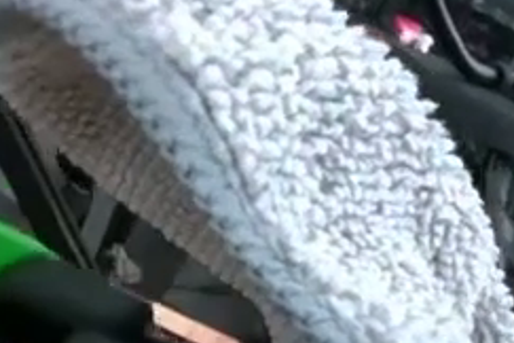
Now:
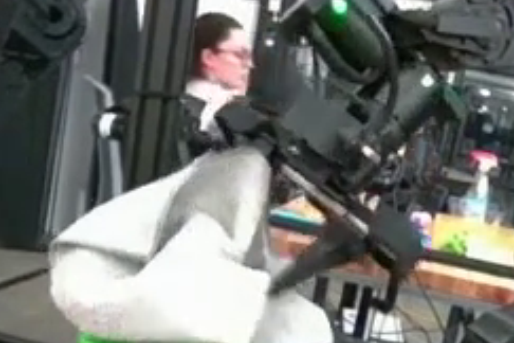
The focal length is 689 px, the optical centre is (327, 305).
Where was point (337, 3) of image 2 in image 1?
out of view
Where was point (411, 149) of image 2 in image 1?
hidden
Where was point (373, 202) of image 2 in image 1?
hidden
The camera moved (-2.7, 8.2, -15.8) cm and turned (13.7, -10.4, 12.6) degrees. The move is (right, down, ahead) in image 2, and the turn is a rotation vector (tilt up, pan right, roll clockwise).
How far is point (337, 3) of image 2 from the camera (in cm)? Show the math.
In image 1: out of view, so can't triangulate
Depth by eye ≈ 47.7 cm
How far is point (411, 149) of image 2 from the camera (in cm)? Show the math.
In image 1: hidden, so can't triangulate
Depth by eye ≈ 52.6 cm
